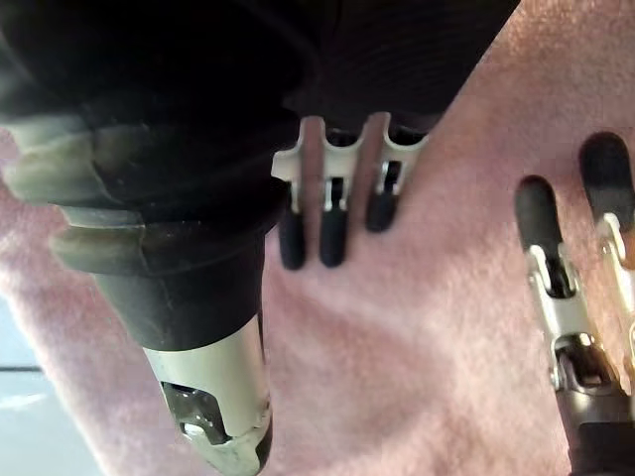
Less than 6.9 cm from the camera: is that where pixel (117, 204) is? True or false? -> true
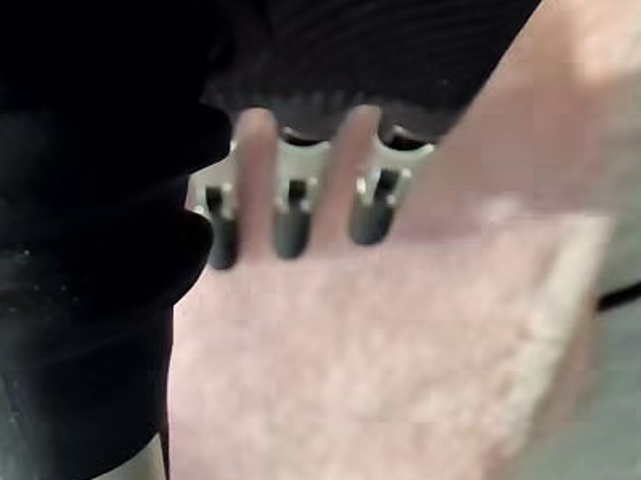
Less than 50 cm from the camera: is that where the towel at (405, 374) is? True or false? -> true
